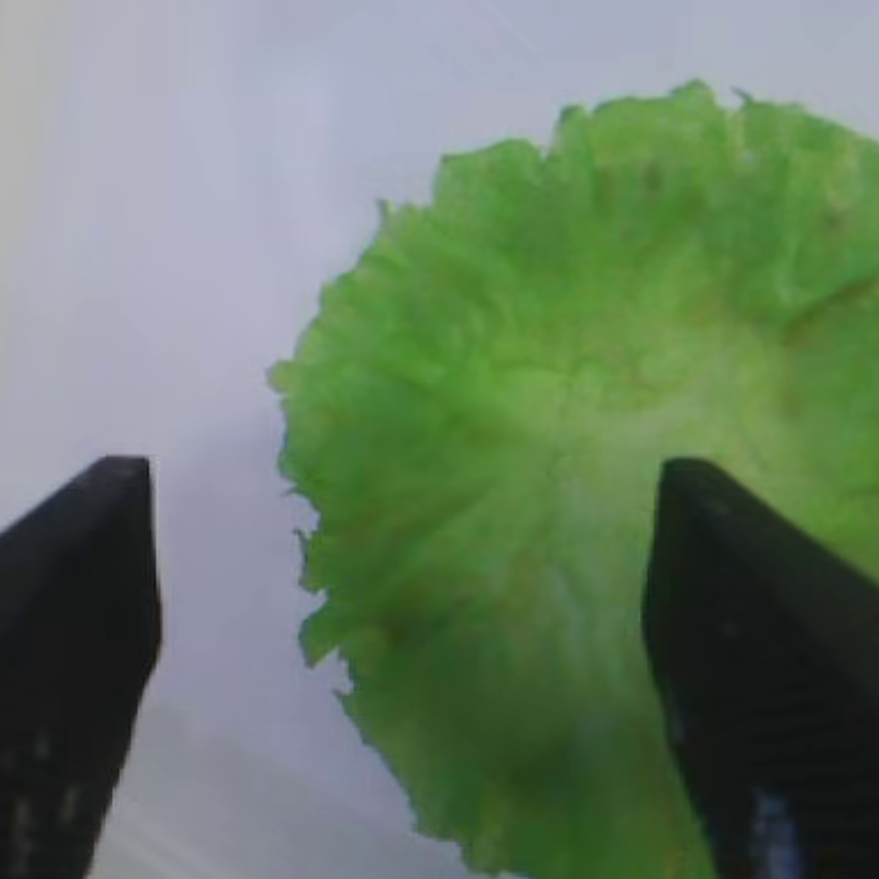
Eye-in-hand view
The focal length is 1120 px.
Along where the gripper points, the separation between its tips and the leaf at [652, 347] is 44 mm.
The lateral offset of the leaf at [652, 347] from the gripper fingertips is 36 mm right.
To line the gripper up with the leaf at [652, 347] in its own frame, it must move 4 mm up.
